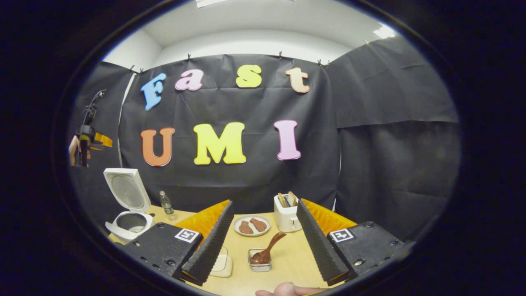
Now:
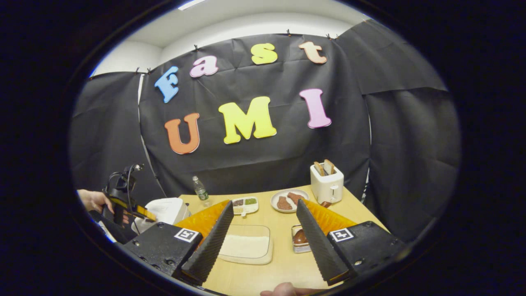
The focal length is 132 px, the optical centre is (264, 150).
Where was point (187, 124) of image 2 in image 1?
[162, 138]
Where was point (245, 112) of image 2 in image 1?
[218, 136]
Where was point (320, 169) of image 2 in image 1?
[282, 200]
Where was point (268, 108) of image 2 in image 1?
[241, 135]
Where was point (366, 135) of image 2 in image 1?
[335, 167]
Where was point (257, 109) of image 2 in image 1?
[230, 134]
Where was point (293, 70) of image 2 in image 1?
[273, 97]
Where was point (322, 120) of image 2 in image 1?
[292, 153]
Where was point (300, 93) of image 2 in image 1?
[274, 124]
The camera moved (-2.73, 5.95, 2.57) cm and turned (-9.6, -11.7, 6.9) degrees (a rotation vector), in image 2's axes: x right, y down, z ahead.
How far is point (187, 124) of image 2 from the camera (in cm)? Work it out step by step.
In image 1: (162, 138)
Lens distortion: too large to triangulate
Depth by eye ≈ 81.9 cm
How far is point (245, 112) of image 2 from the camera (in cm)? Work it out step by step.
In image 1: (218, 136)
Lens distortion: too large to triangulate
Depth by eye ≈ 84.4 cm
